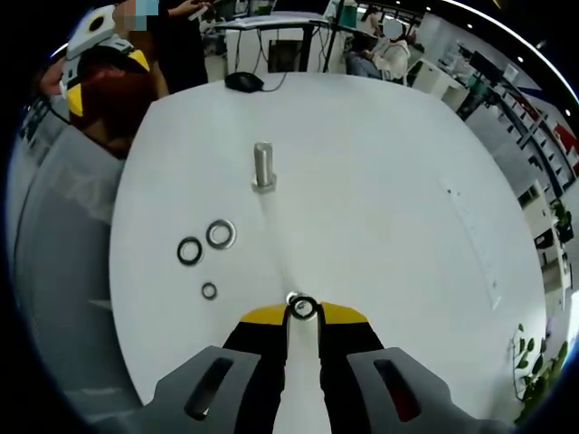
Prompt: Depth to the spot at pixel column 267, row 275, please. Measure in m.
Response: 0.195 m.

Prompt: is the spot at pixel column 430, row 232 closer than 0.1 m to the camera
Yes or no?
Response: No.

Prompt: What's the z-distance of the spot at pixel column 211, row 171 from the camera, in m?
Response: 0.249 m.

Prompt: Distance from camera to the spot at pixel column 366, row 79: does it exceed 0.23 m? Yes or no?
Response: Yes.

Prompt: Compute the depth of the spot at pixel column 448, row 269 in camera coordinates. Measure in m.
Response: 0.218 m.

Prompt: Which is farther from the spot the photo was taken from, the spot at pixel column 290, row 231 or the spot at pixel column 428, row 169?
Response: The spot at pixel column 428, row 169.

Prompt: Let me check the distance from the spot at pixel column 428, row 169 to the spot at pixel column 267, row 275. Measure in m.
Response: 0.353 m.

